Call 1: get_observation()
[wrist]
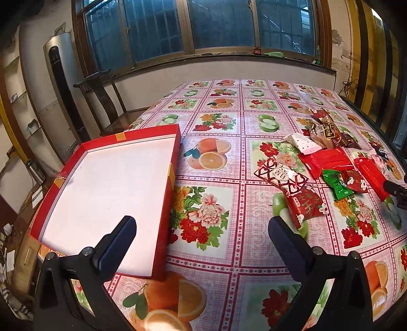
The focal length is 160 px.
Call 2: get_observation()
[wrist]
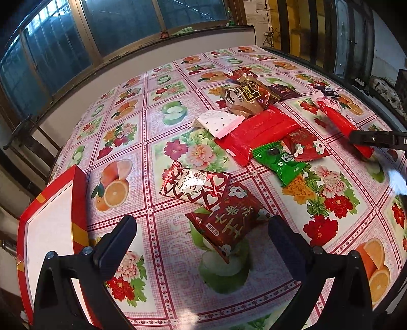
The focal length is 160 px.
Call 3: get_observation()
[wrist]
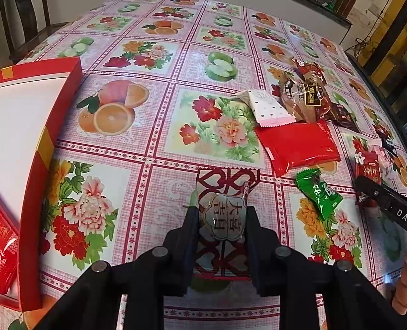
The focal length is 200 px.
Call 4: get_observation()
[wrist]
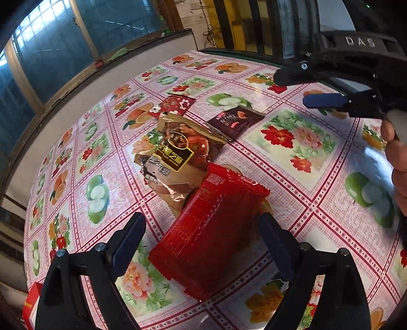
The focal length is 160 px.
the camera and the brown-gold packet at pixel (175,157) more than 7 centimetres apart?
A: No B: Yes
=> B
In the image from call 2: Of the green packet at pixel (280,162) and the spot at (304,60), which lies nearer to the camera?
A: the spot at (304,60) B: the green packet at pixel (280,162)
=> B
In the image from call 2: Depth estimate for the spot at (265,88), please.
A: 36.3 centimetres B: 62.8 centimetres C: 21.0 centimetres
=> C
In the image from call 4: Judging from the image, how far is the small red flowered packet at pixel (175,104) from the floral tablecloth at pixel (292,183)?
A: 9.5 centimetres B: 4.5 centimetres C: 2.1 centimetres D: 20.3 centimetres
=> D
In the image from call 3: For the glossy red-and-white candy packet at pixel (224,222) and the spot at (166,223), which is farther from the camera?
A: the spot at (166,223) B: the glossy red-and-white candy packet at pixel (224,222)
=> A
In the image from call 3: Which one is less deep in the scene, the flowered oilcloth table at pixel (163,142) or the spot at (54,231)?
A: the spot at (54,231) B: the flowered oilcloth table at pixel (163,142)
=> A
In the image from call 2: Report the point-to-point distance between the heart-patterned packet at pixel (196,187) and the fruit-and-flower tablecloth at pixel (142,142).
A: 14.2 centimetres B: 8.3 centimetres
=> A
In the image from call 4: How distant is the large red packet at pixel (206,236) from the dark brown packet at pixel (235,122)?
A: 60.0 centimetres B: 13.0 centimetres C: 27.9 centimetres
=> B
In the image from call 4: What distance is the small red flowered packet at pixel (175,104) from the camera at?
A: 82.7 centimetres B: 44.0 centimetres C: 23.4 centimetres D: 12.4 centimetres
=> C
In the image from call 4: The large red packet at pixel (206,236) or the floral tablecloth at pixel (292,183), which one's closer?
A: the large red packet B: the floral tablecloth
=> A
